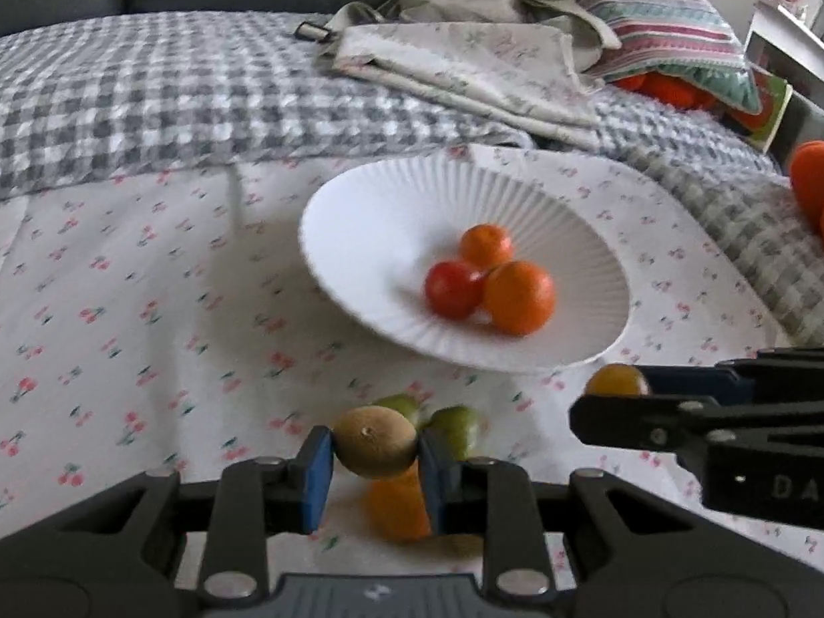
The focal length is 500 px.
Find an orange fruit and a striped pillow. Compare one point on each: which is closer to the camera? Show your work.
Orange fruit: at (517, 292), depth ≈ 27.1 cm
Striped pillow: at (666, 27), depth ≈ 54.8 cm
Comparison: 27.1 < 54.8
Closer to the camera: orange fruit
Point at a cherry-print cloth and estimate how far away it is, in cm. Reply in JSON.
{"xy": [47, 347], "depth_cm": 25.0}
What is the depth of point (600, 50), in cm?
58.1
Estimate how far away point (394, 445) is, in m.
0.139
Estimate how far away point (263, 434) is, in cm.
23.4
